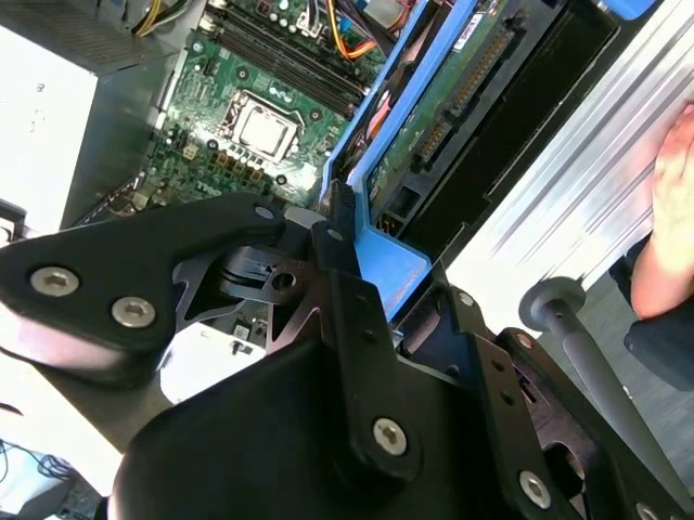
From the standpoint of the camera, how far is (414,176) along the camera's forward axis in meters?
0.138

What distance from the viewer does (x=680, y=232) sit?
0.452 metres

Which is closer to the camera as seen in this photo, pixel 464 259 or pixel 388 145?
pixel 388 145

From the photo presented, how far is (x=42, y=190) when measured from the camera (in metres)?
0.294

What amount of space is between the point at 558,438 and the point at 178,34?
1.376 ft

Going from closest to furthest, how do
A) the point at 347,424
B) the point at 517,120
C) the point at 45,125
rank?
the point at 347,424
the point at 517,120
the point at 45,125

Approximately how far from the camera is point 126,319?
67mm

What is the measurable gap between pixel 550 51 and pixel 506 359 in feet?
0.279

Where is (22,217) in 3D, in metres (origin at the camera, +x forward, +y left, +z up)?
(0.302, 0.230, 0.028)

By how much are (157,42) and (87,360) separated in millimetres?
389

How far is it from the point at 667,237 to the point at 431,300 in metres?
0.475

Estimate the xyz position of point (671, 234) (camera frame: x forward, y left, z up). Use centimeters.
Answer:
(46.3, -35.5, 2.4)

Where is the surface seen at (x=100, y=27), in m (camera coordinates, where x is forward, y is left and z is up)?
(0.329, 0.190, 0.177)

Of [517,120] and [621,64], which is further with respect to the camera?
[621,64]

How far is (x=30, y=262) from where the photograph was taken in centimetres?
6.7

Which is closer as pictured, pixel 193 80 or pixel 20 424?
pixel 20 424

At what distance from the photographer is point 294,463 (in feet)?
0.205

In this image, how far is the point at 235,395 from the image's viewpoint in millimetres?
67

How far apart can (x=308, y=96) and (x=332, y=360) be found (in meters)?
0.356

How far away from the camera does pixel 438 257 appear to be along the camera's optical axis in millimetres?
145

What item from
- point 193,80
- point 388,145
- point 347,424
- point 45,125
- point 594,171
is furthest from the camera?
point 594,171

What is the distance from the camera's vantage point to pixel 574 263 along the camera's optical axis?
51.3 centimetres

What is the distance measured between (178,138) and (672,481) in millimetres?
599
